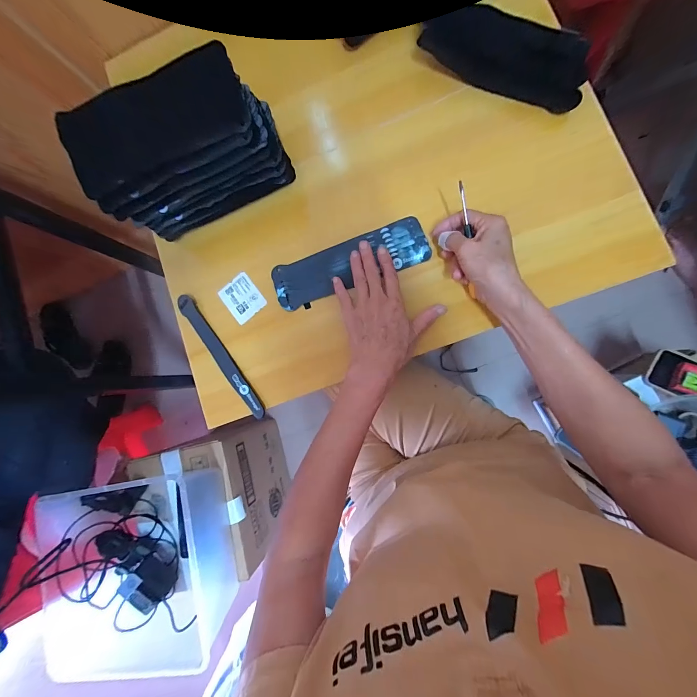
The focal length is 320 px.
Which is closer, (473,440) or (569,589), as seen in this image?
(569,589)

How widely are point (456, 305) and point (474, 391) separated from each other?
526 mm

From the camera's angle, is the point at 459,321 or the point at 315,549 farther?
the point at 459,321

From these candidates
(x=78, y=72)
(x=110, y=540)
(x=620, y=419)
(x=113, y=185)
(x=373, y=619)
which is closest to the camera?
(x=373, y=619)

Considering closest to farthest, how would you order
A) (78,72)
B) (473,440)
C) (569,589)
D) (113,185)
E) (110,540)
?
(569,589) → (113,185) → (473,440) → (78,72) → (110,540)

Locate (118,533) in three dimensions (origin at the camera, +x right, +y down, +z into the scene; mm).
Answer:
(-470, 377, 646)

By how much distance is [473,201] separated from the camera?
0.486 metres

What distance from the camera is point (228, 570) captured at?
606mm

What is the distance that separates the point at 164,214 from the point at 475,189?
1.436 ft

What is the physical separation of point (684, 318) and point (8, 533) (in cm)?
146.4

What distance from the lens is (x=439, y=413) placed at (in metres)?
0.430

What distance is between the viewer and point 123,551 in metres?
0.635

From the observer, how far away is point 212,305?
1.509 feet

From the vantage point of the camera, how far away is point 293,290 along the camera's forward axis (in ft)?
1.371

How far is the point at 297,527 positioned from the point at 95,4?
76.5 centimetres

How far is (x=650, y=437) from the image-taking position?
0.272 meters

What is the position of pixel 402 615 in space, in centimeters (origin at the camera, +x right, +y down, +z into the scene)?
(3.6, 17.8, 21.0)

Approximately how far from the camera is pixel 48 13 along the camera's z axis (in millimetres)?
441

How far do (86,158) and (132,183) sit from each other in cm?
4.6

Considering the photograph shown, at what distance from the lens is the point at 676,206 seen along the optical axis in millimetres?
719

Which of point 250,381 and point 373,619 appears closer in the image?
point 373,619

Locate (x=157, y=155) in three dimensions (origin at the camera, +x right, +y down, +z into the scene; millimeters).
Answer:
(-205, -207, 340)

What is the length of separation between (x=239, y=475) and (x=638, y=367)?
0.943 meters
